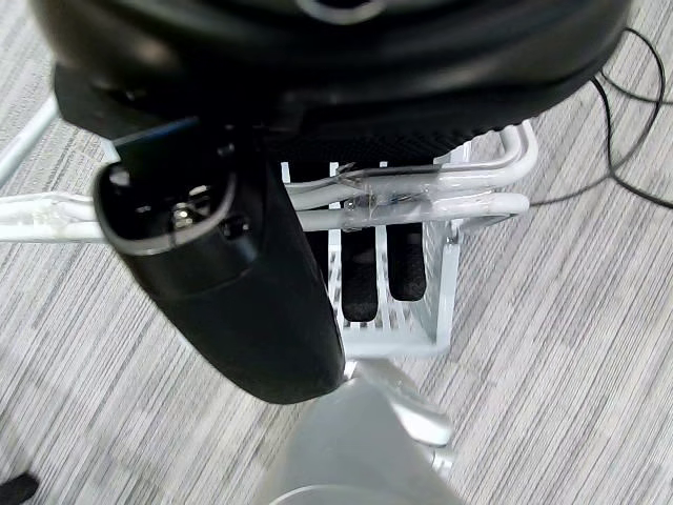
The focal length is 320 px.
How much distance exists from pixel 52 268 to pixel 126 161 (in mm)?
824

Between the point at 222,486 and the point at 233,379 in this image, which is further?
the point at 222,486

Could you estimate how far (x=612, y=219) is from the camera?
58.7cm

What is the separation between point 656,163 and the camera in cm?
58.8

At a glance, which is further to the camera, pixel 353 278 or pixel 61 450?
pixel 61 450

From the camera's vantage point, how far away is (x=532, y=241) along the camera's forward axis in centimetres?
59.5

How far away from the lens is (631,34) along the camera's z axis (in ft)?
1.93

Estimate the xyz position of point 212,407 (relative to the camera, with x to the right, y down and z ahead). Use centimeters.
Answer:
(-23.4, 27.8, 60.9)

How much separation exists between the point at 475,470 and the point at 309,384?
642mm

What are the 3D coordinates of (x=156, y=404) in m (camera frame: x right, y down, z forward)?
(-0.348, 0.275, 0.618)

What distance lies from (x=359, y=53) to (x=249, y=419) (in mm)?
665

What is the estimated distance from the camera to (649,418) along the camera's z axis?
0.55m

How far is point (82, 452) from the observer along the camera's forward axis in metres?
0.62

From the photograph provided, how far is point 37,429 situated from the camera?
2.072ft

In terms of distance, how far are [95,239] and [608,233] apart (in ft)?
2.49

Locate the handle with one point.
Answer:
(421, 199)

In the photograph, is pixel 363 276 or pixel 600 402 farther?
pixel 600 402

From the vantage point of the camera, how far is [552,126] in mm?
603
